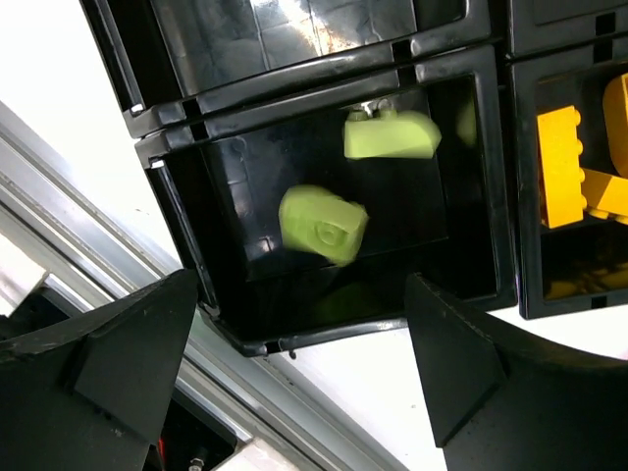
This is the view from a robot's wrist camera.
If this photo were flipped horizontally, left to right, would the lime green lego at pixel 324,225 be on the left or right side of the orange-yellow lego at pixel 561,147?
A: left
B: right
B: right

Claim one: the orange-yellow lego at pixel 561,147 sits left of the lime green lego at pixel 324,225. Claim two: the orange-yellow lego at pixel 561,147 sits right of the lime green lego at pixel 324,225. Which claim is true, the first claim or the second claim?
A: the second claim
B: the first claim
A: the second claim

